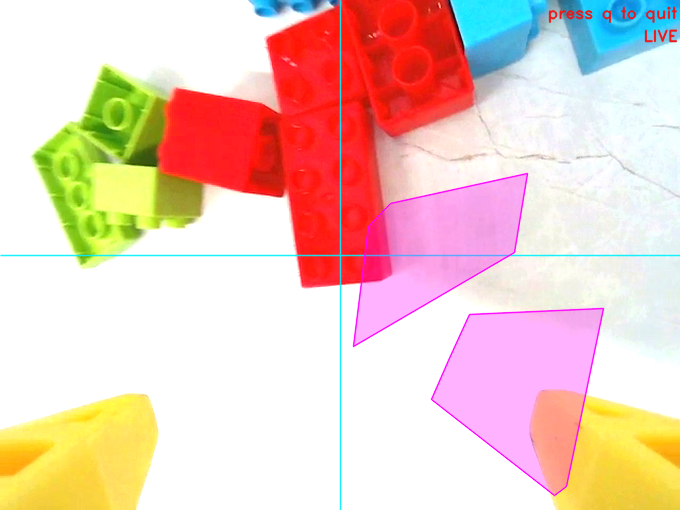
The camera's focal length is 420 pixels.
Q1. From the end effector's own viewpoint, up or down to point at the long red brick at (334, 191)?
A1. Up

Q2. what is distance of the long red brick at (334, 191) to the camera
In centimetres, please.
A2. ~15.0 cm

